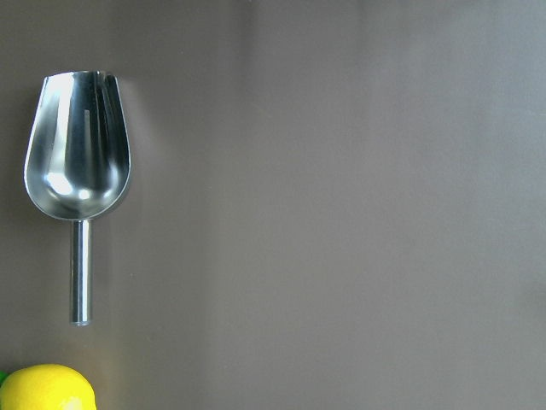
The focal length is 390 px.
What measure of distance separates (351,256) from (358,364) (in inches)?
4.52

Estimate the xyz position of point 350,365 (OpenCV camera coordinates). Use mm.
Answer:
(80, 169, 414)

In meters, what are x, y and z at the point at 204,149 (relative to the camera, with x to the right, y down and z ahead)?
(-0.071, -0.054, 0.400)

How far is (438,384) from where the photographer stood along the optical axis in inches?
16.33

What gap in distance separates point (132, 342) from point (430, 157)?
0.36 meters

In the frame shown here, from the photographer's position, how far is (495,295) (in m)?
0.41

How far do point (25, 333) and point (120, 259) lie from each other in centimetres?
13.1

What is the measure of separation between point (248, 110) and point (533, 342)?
1.251 ft

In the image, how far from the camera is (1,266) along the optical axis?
410 millimetres

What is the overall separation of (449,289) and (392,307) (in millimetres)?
62

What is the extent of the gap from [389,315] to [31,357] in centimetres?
38.1

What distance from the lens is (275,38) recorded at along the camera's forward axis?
391 mm

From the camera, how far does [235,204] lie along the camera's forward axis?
403 mm

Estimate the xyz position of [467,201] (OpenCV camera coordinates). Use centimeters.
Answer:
(19.7, -0.3, 40.0)

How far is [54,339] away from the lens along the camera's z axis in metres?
0.41

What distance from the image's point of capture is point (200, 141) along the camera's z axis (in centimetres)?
39.9

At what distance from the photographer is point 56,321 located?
0.41 meters

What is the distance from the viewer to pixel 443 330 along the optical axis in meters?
0.41

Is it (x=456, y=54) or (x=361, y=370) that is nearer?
(x=456, y=54)
